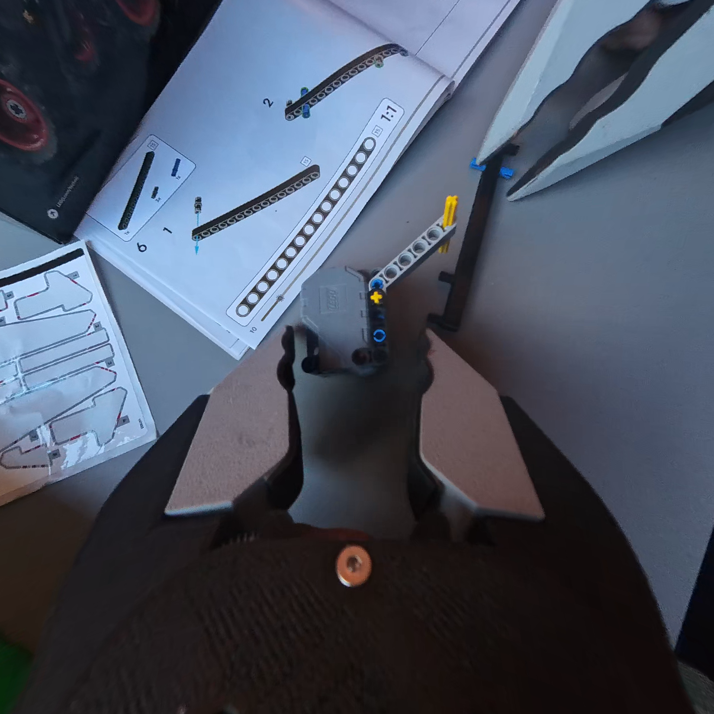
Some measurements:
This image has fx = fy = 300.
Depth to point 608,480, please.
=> roughly 151 mm
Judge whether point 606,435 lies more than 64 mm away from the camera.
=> yes
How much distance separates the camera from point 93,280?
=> roughly 154 mm
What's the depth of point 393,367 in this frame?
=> roughly 155 mm
